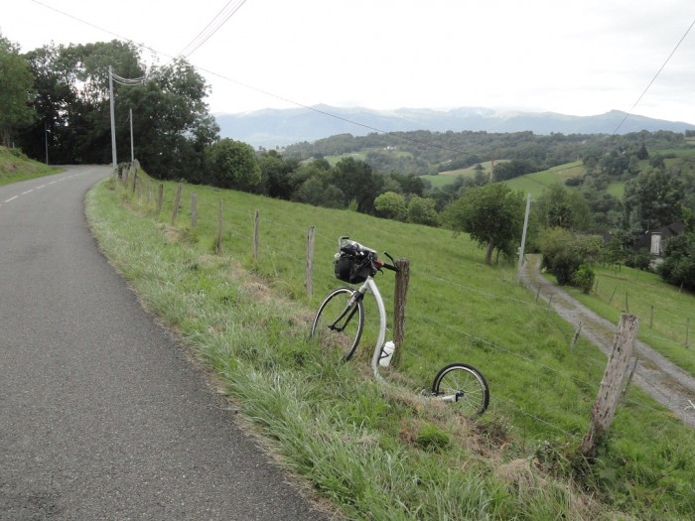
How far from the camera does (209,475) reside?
3230mm

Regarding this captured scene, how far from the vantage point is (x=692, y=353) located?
21.2 m

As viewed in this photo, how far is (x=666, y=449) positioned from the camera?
8.03 metres

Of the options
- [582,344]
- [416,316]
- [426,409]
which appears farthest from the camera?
[582,344]

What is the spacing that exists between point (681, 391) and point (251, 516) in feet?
63.0

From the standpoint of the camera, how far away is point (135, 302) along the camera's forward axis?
732 cm

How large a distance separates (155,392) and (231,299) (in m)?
2.63

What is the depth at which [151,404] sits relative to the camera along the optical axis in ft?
13.8

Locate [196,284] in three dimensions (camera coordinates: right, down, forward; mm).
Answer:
(-2306, 363, 7629)

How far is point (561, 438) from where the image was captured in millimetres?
3902

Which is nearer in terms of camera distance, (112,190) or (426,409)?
(426,409)

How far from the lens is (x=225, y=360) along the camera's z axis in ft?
16.0

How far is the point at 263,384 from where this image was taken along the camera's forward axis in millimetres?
4289

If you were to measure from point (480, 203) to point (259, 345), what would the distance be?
37.1 m

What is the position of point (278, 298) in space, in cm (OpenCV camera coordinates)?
(-108, 59, 781)

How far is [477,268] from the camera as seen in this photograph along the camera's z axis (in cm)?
3569

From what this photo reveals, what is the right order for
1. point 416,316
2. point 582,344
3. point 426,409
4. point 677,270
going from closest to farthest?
point 426,409 < point 416,316 < point 582,344 < point 677,270

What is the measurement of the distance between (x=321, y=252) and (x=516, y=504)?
778 inches

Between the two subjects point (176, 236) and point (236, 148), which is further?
point (236, 148)

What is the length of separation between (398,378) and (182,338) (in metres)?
2.51

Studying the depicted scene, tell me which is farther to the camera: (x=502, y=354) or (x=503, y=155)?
(x=503, y=155)

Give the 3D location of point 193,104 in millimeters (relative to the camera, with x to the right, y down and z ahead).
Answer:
(-16046, -16201, 52062)

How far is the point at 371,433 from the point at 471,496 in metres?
0.92
